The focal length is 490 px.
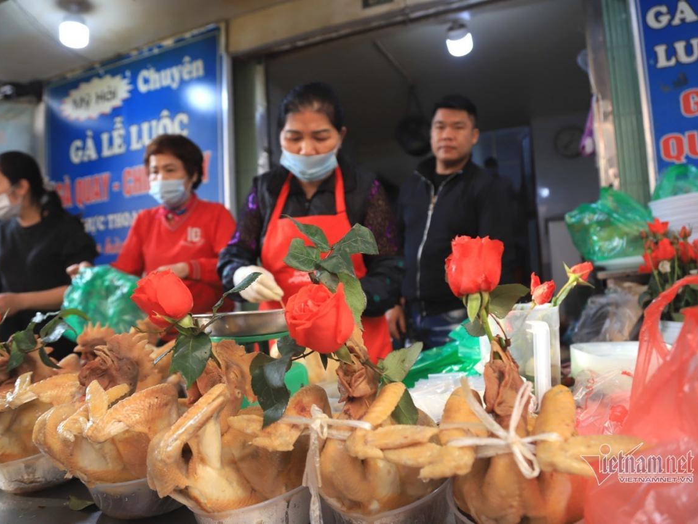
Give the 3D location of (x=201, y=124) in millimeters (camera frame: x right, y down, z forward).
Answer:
(-1183, -1103, 3901)

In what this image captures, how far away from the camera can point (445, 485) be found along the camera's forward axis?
2.35 feet

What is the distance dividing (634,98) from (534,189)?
4.42 m

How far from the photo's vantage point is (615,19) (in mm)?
3003

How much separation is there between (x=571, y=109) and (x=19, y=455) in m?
7.01

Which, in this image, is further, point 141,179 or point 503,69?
point 503,69

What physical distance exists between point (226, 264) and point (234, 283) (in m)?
0.17

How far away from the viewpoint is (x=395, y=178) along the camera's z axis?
310 inches

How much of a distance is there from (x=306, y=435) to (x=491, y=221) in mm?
1870

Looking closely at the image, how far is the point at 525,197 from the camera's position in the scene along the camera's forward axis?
7.51m

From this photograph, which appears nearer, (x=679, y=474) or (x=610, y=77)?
(x=679, y=474)

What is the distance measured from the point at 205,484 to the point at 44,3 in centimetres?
394

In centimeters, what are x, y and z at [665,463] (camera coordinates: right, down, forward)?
(37, 24, 58)

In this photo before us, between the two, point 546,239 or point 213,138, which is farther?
point 546,239

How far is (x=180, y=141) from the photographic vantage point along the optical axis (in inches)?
101

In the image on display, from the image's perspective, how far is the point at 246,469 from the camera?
74cm

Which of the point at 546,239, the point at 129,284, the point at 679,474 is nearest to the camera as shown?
the point at 679,474

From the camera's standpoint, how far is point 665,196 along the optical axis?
2.40 meters

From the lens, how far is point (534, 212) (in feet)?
23.8

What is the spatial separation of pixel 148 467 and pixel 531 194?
7480 millimetres

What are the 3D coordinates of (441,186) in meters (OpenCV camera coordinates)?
(0.50, -0.41, 2.66)

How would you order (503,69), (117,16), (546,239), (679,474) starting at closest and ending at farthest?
(679,474)
(117,16)
(503,69)
(546,239)

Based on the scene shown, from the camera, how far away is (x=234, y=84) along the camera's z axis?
156 inches
